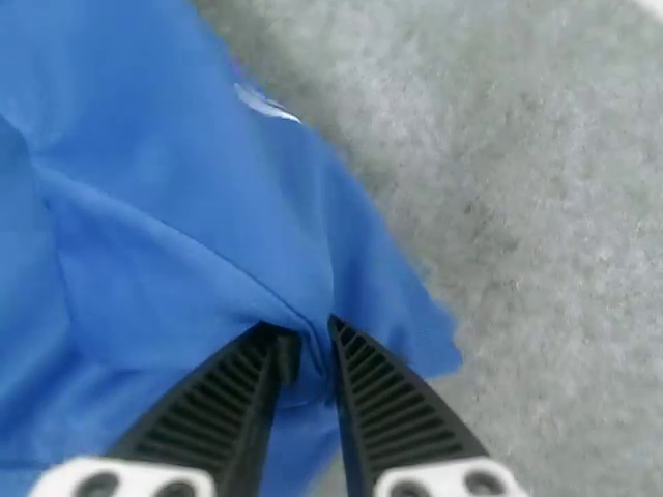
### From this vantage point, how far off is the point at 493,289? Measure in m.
0.228 m.

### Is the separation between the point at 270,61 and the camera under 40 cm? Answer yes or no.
Yes.

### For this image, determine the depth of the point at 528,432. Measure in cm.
23.8 cm.

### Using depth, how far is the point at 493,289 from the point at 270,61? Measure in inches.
5.8 in.

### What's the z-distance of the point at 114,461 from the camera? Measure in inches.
3.0 in.

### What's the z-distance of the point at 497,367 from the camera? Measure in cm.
23.1 cm.

